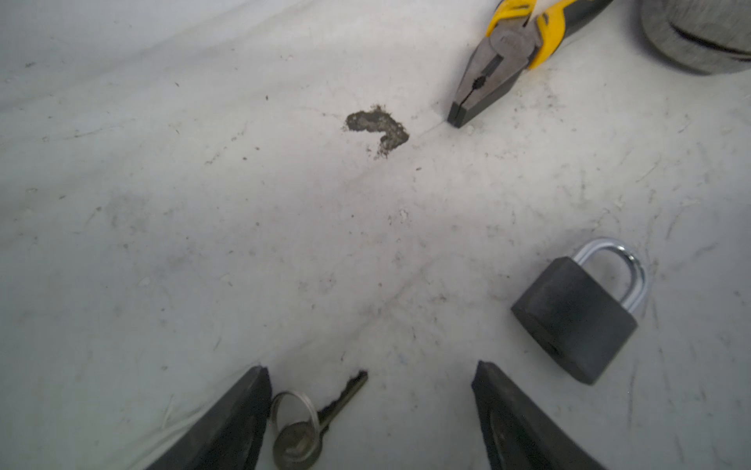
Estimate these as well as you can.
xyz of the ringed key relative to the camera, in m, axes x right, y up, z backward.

[-0.025, -0.071, -0.091]

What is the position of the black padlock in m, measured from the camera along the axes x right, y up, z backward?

[0.073, -0.032, -0.092]

